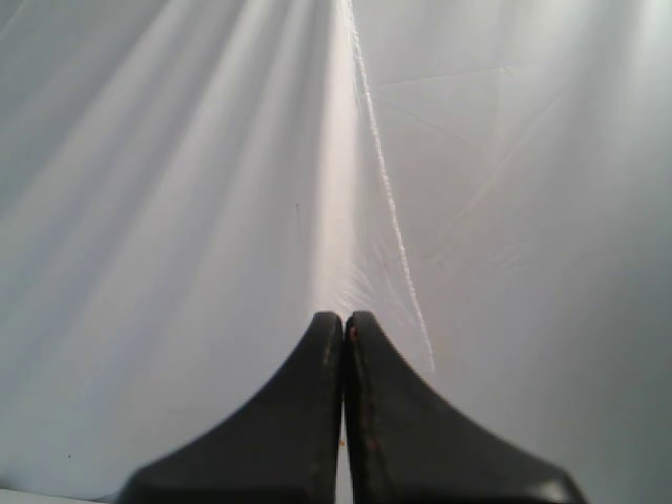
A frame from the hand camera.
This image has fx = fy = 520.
Guess how far pixel (635, 391) is from the lens. Measure in centimetres.
about 68 centimeters
Depth of the creased white backdrop at (211, 158) from the viewer? Measure in centimetres.
about 76 centimeters
How far away does pixel (64, 449) sit from the point where this was shot? Measure in centimetres.
about 84 centimeters
Taking 10 centimeters as the threshold, is pixel (255, 436) beyond it from the camera?
no
How far does the creased white backdrop at (211, 158) sit from pixel (575, 474)? Measure in centimetres.
about 66 centimeters
At what distance from the camera does pixel (153, 424) appear? Measure in centimetres.
about 81 centimeters
If you stretched a string from pixel (153, 424) straight to pixel (63, 478), how long would it be? Measure in centimetres.
about 19 centimeters
